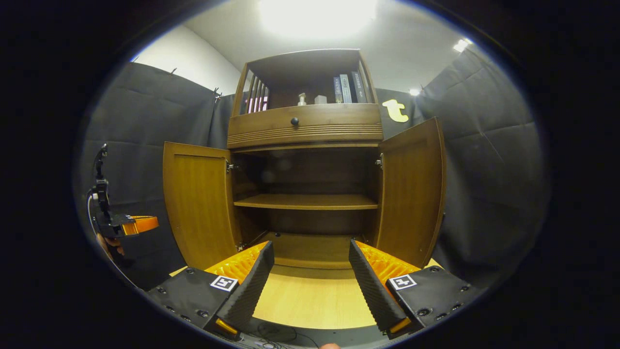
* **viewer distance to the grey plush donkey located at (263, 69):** Not found
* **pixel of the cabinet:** (305, 160)
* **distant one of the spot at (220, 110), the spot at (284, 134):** The spot at (220, 110)
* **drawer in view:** Yes
